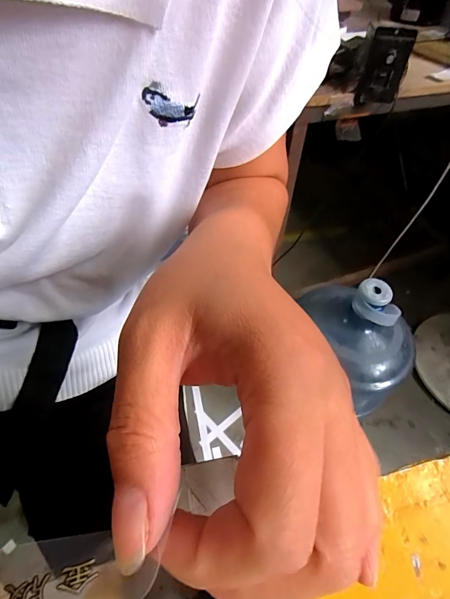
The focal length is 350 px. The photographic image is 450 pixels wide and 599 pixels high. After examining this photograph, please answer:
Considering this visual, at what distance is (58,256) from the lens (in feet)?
0.76

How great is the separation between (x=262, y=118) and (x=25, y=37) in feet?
0.47

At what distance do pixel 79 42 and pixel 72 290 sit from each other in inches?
6.81

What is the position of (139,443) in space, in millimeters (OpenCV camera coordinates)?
(-22, 37, 88)

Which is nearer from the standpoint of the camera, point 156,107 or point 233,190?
point 156,107

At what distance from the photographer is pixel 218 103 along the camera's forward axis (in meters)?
0.21

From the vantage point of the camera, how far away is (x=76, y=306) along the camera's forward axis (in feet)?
0.94

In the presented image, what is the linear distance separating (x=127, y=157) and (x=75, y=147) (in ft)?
0.10

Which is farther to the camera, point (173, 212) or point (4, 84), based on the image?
point (173, 212)

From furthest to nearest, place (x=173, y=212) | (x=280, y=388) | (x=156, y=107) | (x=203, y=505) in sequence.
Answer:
1. (x=173, y=212)
2. (x=156, y=107)
3. (x=203, y=505)
4. (x=280, y=388)

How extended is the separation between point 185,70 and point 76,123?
0.210 ft

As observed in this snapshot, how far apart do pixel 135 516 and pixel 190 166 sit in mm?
211

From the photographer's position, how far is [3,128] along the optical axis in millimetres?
176

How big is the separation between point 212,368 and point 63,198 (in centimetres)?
14.2

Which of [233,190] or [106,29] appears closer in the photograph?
[106,29]

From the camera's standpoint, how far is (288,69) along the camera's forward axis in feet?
0.72

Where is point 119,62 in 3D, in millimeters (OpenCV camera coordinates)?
(-51, -114, 167)

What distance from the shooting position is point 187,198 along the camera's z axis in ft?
0.84

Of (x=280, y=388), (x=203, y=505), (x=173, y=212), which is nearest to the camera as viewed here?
(x=280, y=388)

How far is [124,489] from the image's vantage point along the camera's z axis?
87 millimetres

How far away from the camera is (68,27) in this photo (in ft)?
0.51

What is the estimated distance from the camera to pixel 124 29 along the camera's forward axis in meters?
0.16

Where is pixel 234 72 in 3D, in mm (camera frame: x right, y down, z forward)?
(5, -129, 196)
